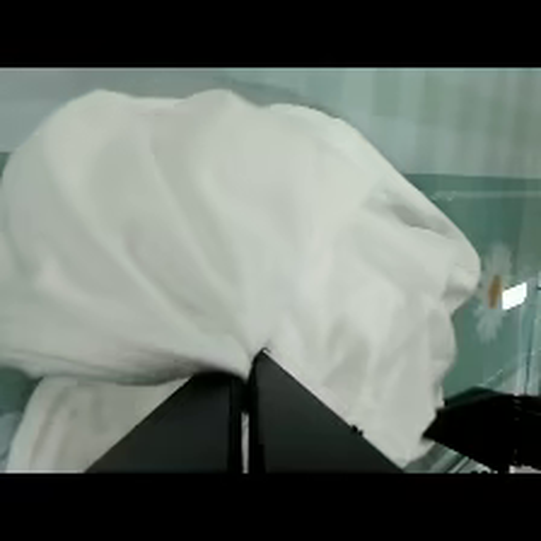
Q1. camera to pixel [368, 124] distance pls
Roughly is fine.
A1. 41 cm from the camera.

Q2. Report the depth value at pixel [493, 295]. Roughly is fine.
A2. Looks like 66 cm.

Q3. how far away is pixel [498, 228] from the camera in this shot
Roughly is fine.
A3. It's 65 cm away.

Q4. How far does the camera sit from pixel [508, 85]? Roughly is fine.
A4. About 62 cm from the camera.

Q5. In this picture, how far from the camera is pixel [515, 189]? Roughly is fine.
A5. I'd say 68 cm.

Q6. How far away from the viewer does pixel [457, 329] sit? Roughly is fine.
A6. Around 59 cm.

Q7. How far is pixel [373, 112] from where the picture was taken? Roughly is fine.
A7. Approximately 41 cm.

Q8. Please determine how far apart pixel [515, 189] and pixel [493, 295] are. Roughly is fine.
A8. 13 cm or so.

